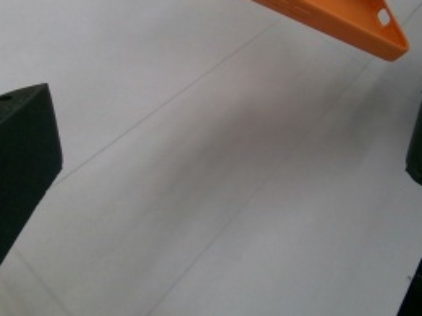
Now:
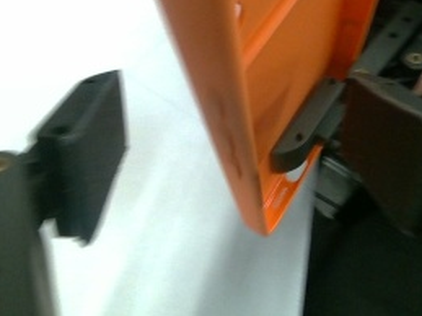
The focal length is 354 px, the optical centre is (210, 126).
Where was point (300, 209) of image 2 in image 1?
out of view
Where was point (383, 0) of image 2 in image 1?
out of view
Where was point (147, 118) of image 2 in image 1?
[294, 46]
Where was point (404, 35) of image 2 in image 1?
out of view
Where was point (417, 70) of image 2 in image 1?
out of view
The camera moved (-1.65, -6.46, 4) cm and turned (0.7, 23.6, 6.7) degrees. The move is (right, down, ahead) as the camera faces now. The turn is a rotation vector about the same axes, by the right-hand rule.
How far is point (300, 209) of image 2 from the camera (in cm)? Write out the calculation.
In image 1: out of view, so can't triangulate
Depth ≈ 30.4 cm
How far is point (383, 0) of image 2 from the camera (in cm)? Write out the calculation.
In image 1: out of view, so can't triangulate
Depth ≈ 16.2 cm
